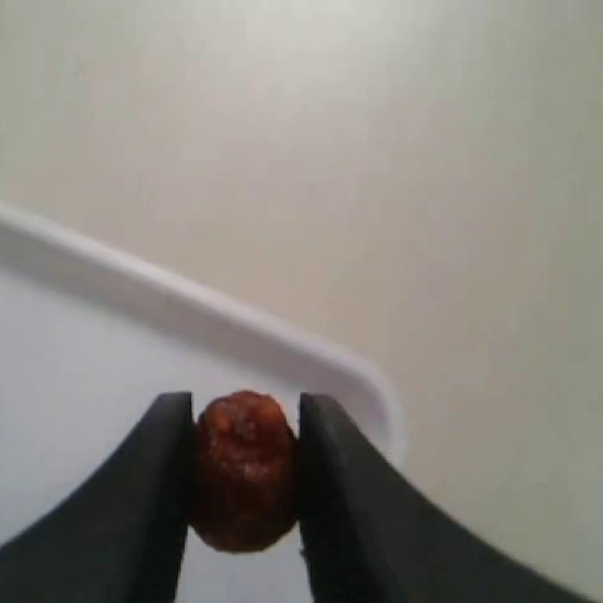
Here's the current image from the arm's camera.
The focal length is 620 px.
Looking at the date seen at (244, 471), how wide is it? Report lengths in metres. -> 0.018m
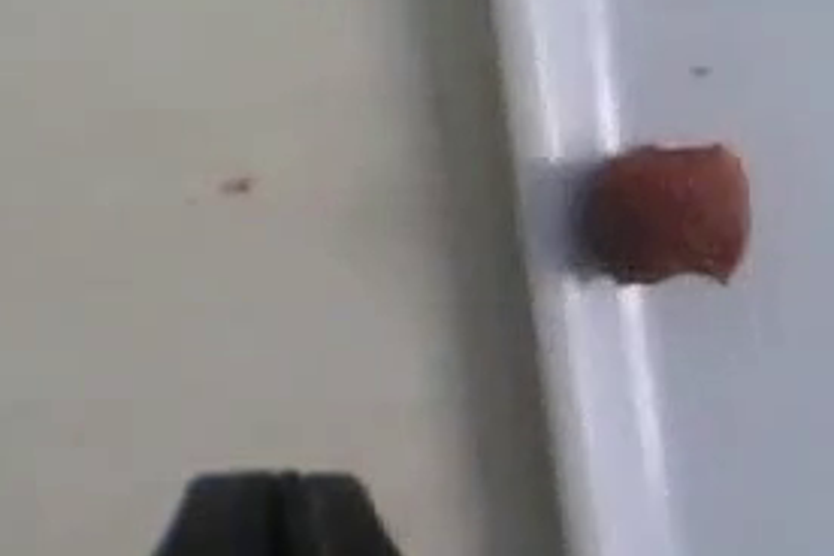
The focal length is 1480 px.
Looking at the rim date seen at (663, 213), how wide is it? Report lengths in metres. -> 0.029m
